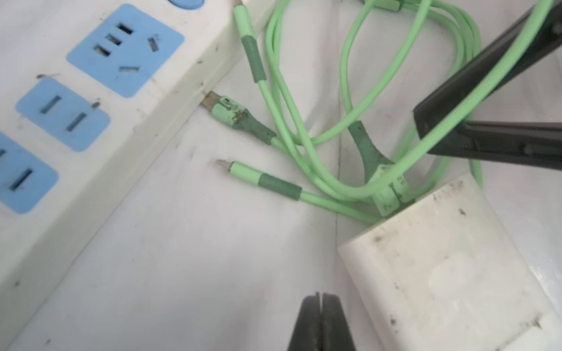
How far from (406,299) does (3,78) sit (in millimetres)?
192

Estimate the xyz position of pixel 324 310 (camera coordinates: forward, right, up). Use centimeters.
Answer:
(9.1, 1.2, -3.1)

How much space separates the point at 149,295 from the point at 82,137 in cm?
6.0

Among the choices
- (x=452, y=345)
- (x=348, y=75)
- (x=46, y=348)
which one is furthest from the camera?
(x=348, y=75)

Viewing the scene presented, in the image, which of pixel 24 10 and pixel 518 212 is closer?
pixel 518 212

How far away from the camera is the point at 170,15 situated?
146 millimetres

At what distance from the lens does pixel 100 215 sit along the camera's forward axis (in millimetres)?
144

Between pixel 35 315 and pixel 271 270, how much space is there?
8.5cm

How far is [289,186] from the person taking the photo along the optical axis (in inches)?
5.73

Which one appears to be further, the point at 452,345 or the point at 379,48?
the point at 379,48

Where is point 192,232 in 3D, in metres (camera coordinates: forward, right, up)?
(0.147, -0.035, -0.020)

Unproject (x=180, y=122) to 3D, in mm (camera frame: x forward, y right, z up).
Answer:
(155, -43, 23)

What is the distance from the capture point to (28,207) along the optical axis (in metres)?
0.126

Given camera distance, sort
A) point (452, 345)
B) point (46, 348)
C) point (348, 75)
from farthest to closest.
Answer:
point (348, 75) > point (46, 348) > point (452, 345)

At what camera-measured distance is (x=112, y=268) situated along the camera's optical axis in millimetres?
145

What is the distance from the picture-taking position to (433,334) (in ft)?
0.328

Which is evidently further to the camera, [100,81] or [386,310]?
[100,81]

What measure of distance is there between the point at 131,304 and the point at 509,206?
0.162 meters

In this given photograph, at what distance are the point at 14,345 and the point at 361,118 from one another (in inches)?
6.08

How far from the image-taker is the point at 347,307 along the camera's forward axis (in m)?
0.137

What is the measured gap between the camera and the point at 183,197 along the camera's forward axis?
0.151 m

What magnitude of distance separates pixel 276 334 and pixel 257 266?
0.024 meters

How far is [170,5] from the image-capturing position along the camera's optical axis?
0.486 feet
